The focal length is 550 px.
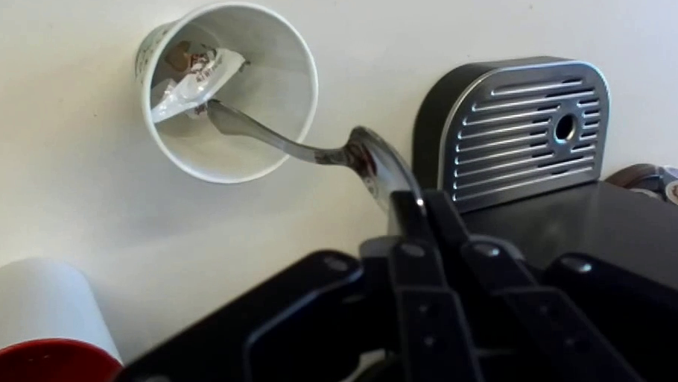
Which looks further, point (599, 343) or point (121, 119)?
point (121, 119)

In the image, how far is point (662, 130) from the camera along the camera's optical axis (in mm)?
643

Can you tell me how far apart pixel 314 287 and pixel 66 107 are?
0.280 metres

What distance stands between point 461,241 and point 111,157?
11.08 inches

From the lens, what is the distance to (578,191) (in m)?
0.529

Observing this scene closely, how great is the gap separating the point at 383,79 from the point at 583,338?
1.184 ft

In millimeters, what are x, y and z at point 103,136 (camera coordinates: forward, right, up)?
(344, -152, 35)

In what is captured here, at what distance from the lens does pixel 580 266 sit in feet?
0.398

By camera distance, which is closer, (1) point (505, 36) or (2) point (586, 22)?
(1) point (505, 36)

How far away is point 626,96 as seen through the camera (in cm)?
59.1

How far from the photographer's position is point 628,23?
556 mm

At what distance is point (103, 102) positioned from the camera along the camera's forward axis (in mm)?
338

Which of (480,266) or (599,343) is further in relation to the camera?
(480,266)

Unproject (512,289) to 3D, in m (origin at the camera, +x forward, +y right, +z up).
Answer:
(0.109, 0.034, -0.019)

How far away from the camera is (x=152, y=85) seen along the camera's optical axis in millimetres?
273

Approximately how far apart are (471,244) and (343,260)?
3.2 centimetres

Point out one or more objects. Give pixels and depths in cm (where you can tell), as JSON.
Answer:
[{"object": "spoon", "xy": [321, 154]}, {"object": "white scrap", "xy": [208, 80], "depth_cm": 26.6}, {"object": "cup", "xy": [279, 80], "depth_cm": 29.9}, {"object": "drip tray", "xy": [522, 139], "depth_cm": 47.8}]

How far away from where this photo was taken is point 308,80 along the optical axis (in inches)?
11.09
